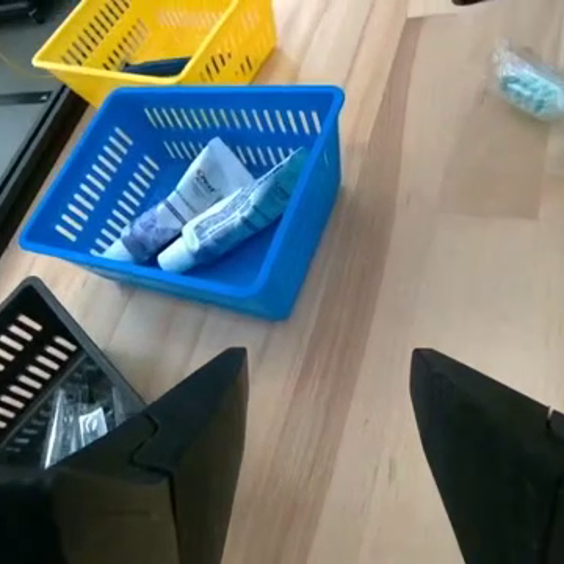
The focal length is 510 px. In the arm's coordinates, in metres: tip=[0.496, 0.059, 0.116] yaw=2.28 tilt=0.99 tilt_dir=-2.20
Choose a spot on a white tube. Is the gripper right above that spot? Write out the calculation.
White tube: pixel (253, 209)
Going straight down, the gripper lands at: (410, 491)
Error right in the image ≈ -0.057 m
Error up in the image ≈ 0.136 m
Image right, in the arm's axes = (cos(yaw), sin(yaw)) = (cos(2.28), sin(2.28)) = (-0.651, 0.759)
Image up, in the arm's axes = (-sin(yaw), cos(yaw)) = (-0.759, -0.651)
Move = error right × image right + error up × image up = -0.057 × (-0.651, 0.759) + 0.136 × (-0.759, -0.651) = (-0.066, -0.132) m
Goal = tip + move = (0.496, 0.059) + (-0.066, -0.132) = (0.430, -0.073) m
Length of the move = √((-0.066)² + (-0.132)²) = 0.148 m
Lined up (within 0.02 m)? 0.148 ≥ 0.02, so no
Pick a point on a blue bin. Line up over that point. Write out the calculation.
Blue bin: pixel (154, 124)
Going straight down, the gripper lands at: (410, 491)
Error right in the image ≈ -0.120 m
Error up in the image ≈ 0.211 m
Image right, in the arm's axes = (cos(yaw), sin(yaw)) = (cos(2.28), sin(2.28)) = (-0.651, 0.759)
Image up, in the arm's axes = (-sin(yaw), cos(yaw)) = (-0.759, -0.651)
Move = error right × image right + error up × image up = -0.120 × (-0.651, 0.759) + 0.211 × (-0.759, -0.651) = (-0.082, -0.228) m
Goal = tip + move = (0.496, 0.059) + (-0.082, -0.228) = (0.414, -0.169) m
Length of the move = √((-0.082)² + (-0.228)²) = 0.242 m
Lined up before moving (within 0.02 m)? 0.242 ≥ 0.02, so no
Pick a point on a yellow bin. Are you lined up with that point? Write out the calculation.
Yellow bin: pixel (116, 32)
Going straight down, the gripper lands at: (410, 491)
Error right in the image ≈ -0.171 m
Error up in the image ≈ 0.338 m
Image right, in the arm's axes = (cos(yaw), sin(yaw)) = (cos(2.28), sin(2.28)) = (-0.651, 0.759)
Image up, in the arm's axes = (-sin(yaw), cos(yaw)) = (-0.759, -0.651)
Move = error right × image right + error up × image up = -0.171 × (-0.651, 0.759) + 0.338 × (-0.759, -0.651) = (-0.145, -0.350) m
Goal = tip + move = (0.496, 0.059) + (-0.145, -0.350) = (0.351, -0.291) m
Length of the move = √((-0.145)² + (-0.350)²) = 0.379 m
Lined up (within 0.02 m)? 0.379 ≥ 0.02, so no
